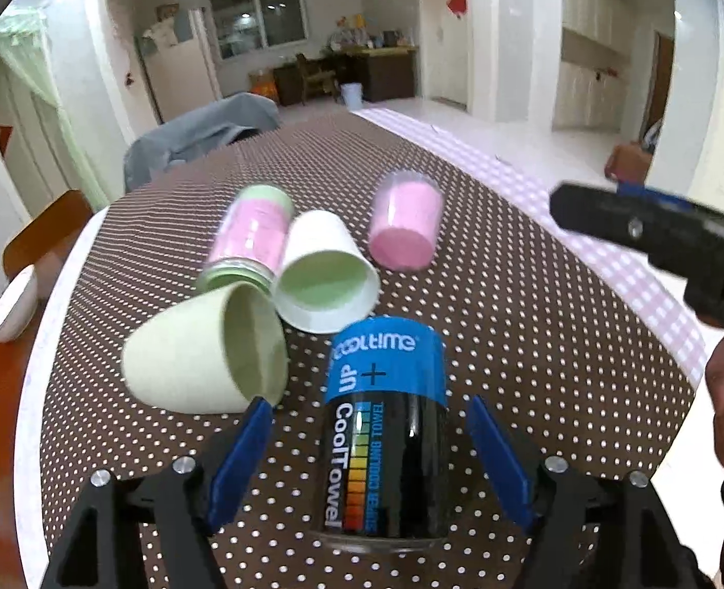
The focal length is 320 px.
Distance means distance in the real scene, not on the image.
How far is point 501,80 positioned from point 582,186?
332.3cm

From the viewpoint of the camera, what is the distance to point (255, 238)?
228 millimetres

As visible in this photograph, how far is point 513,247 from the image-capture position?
28.1 cm

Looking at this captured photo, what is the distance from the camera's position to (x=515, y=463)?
7.0 cm

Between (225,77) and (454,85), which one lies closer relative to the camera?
(454,85)

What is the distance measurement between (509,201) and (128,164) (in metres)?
0.959

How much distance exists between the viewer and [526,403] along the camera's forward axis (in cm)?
17.8

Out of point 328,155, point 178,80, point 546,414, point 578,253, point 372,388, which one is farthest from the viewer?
point 178,80

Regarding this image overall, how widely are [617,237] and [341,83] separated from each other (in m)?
4.733

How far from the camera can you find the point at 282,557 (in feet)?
0.415

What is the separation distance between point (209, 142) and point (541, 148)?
2638mm

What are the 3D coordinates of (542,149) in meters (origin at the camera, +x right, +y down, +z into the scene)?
(1.568, -1.312, 2.248)

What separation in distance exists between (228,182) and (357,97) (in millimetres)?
3553

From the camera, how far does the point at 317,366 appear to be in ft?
0.711

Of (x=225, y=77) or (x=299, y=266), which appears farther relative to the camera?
(x=225, y=77)

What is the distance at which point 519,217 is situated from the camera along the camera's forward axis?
0.314 meters

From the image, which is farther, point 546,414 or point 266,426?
point 546,414

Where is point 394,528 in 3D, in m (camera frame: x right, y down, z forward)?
(0.012, 0.086, 0.094)

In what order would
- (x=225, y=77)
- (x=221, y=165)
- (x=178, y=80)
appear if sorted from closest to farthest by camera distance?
(x=221, y=165), (x=178, y=80), (x=225, y=77)

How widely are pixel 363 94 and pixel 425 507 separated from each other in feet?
13.960

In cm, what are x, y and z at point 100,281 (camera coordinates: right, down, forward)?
(-36.6, -2.6, 33.0)

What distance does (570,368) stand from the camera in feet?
0.619

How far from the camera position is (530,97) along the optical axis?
258.2cm
